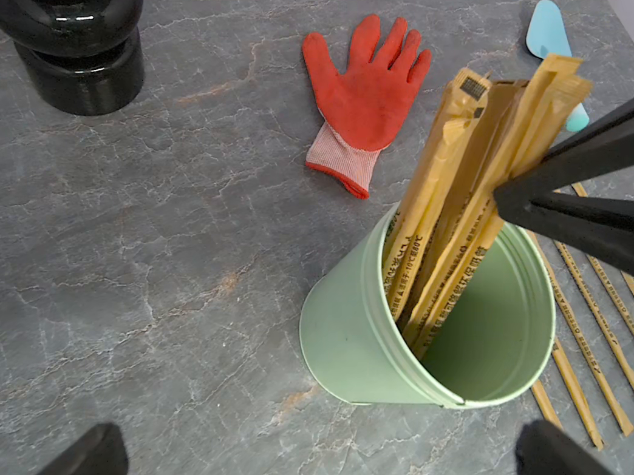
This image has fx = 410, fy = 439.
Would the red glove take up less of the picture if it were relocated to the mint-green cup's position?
no

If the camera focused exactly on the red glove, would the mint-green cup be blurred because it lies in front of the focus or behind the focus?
in front of the focus

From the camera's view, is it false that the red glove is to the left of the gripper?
yes

